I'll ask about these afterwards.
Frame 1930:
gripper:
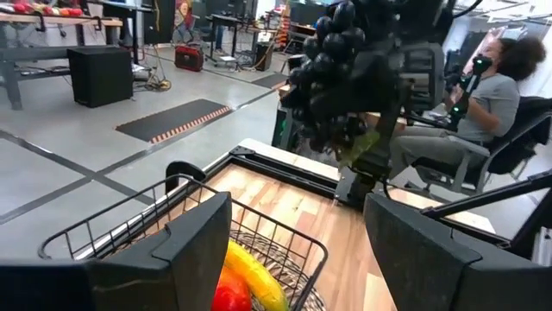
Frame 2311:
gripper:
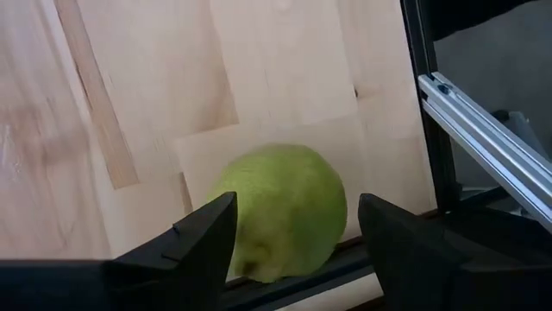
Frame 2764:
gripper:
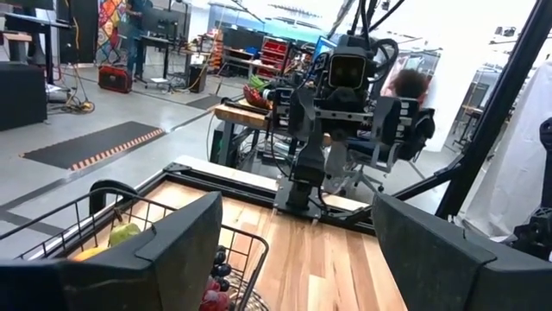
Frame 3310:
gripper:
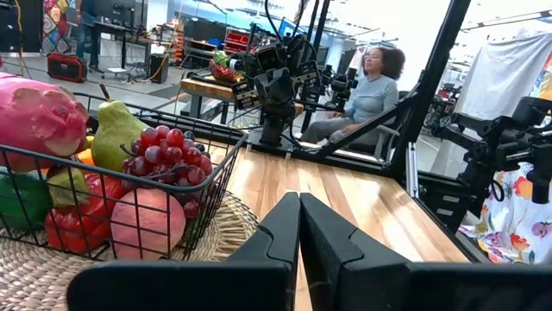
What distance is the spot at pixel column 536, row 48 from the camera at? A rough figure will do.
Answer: 2.4 metres.
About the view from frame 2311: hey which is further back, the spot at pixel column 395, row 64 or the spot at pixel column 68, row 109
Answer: The spot at pixel column 395, row 64.
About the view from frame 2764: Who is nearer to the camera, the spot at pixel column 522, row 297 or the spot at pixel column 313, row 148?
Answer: The spot at pixel column 522, row 297.
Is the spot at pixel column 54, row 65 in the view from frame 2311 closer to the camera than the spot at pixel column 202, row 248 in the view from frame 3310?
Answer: Yes.
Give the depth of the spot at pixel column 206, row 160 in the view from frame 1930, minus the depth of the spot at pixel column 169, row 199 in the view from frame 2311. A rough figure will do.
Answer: 2.2 metres.
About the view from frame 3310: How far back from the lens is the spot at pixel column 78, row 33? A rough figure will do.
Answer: 4.4 metres.
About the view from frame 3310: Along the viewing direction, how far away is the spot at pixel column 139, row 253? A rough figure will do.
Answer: 0.3 metres.
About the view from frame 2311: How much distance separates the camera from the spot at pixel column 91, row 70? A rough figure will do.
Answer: 0.2 metres.
